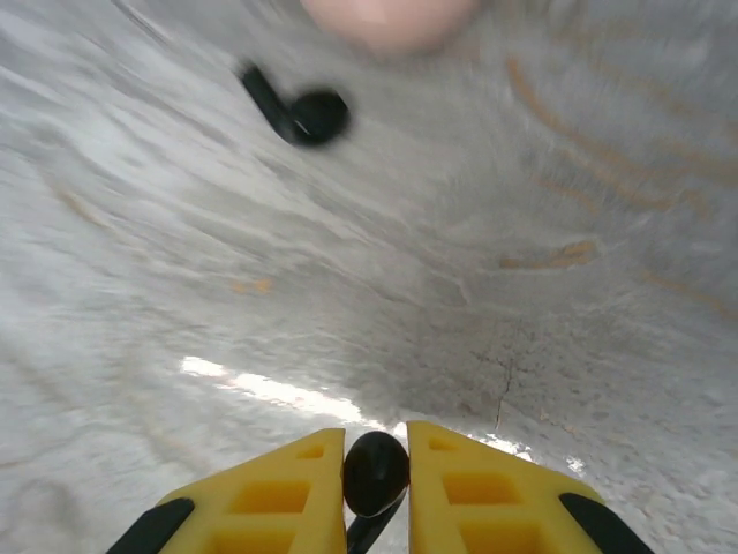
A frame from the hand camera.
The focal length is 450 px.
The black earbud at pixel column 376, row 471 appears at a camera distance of 8.3cm.
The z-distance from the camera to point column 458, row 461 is 7.4cm.
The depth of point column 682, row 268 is 10.9cm.
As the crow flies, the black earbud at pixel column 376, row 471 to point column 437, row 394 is 4.4cm.
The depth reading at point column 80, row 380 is 14.3cm.
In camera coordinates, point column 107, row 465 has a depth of 14.5cm.
